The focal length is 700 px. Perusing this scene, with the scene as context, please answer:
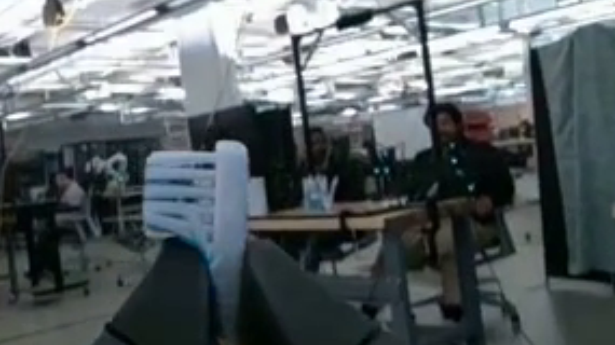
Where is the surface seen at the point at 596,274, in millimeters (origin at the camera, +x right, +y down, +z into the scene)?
(1869, 676, 5142)

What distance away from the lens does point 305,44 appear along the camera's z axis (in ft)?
16.246

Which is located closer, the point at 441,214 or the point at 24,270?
the point at 441,214

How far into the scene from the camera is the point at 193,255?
97 mm

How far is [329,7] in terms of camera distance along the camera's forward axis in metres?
5.684

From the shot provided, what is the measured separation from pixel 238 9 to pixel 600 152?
2773 millimetres

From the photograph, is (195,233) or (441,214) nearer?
(195,233)

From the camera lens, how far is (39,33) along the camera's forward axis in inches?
225.21

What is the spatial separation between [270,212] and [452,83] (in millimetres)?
2725

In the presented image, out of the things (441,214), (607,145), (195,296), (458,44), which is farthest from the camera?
(458,44)

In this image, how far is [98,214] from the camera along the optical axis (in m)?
5.766

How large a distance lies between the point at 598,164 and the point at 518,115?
102.2 cm

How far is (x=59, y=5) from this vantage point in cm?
546.8

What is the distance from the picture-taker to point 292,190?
3837mm

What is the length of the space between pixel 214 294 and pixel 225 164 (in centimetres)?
1.8

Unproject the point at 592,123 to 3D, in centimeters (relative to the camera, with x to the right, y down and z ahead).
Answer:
(184.5, -32.9, 511.5)

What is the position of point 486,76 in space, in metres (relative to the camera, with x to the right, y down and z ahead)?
(1.394, -0.777, 6.007)

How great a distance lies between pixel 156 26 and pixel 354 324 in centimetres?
607.9

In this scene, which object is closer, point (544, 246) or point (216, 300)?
point (216, 300)

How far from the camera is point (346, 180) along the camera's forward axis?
3.788 metres

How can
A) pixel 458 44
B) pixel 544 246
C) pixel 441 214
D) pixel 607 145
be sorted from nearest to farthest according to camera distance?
pixel 441 214 → pixel 607 145 → pixel 544 246 → pixel 458 44

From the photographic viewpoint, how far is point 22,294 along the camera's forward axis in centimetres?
579.6

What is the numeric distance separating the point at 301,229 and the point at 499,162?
4.253 ft
